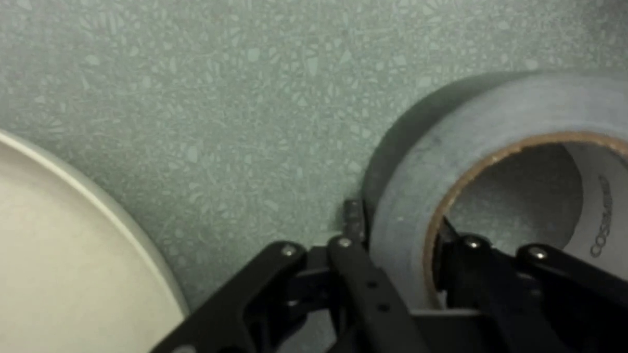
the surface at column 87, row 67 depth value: 17.4 centimetres
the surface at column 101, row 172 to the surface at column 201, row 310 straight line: 12.4 centimetres
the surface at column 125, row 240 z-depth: 18.7 centimetres
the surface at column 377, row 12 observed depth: 15.7 centimetres
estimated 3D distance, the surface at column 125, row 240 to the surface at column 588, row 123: 19.3 centimetres
